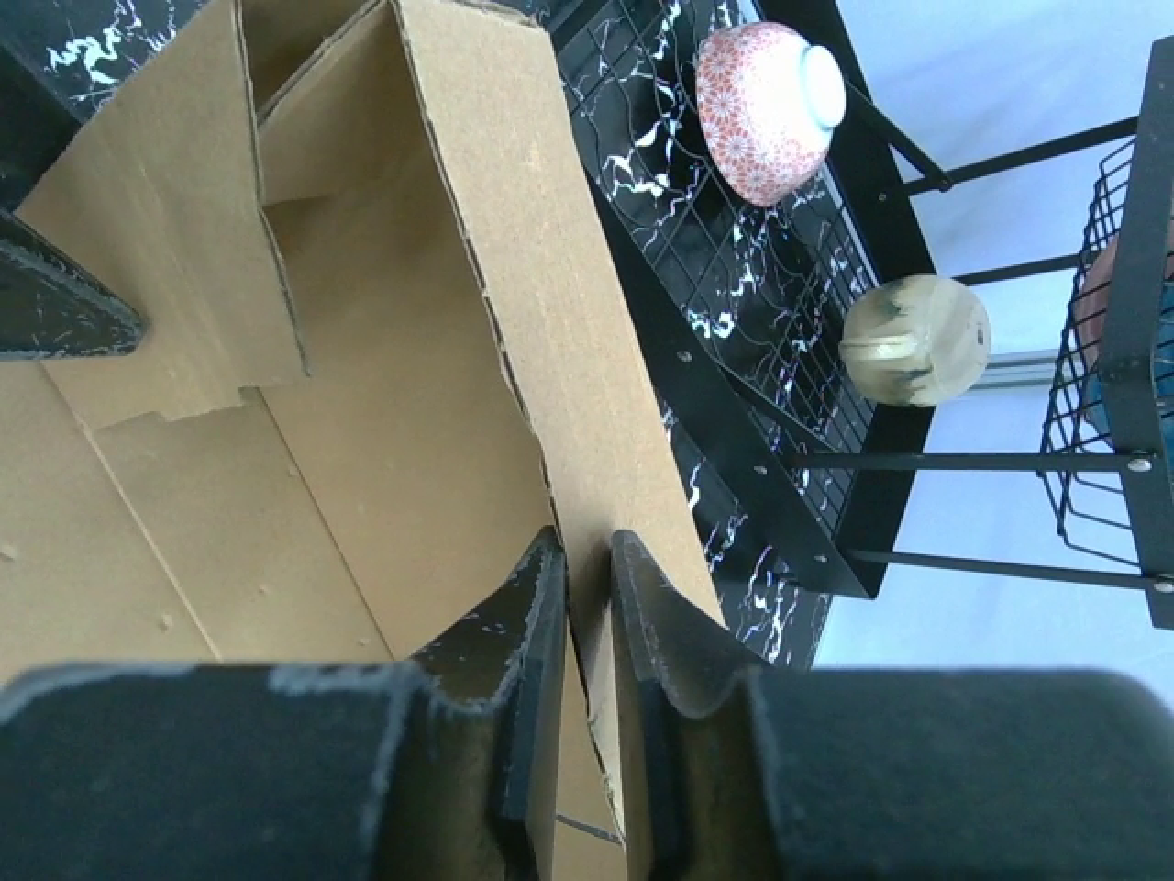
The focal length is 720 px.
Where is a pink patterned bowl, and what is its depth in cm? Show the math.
Location: (773, 100)
Opposite edges: (699, 114), (842, 114)
Size in the image = 842 − 699 = 143 px
Actual size ≈ 9.1 cm
Depth = focal length × actual size ÷ size in the image = 720 × 9.1 ÷ 143 = 45.8 cm
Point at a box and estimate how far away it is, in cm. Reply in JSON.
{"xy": [336, 191], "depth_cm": 16.8}
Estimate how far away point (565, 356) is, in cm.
13.5
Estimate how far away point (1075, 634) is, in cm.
54.1
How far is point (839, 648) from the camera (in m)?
0.608
